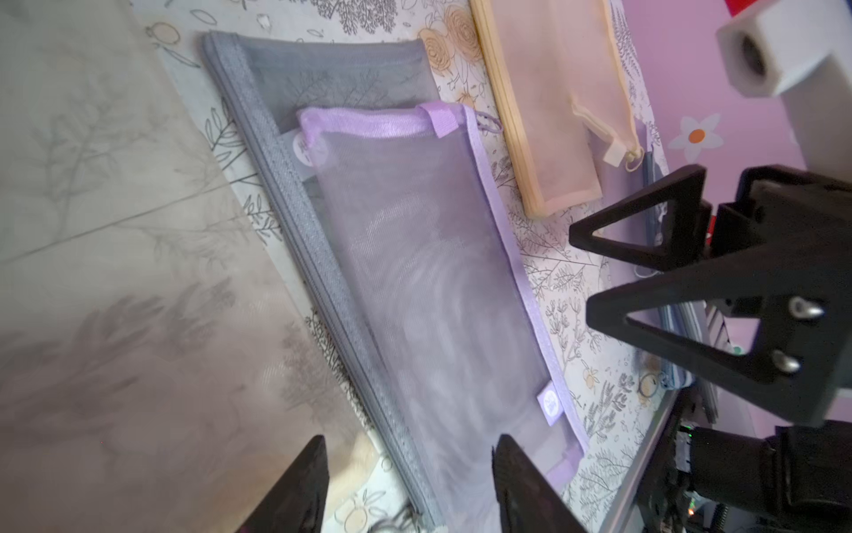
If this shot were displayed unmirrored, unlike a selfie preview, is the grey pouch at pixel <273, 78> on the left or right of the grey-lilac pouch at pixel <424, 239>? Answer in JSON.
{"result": "left"}

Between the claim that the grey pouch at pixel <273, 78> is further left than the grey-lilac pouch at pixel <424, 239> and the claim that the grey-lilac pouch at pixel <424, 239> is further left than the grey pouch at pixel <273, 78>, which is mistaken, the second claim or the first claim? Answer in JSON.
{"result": "the second claim"}

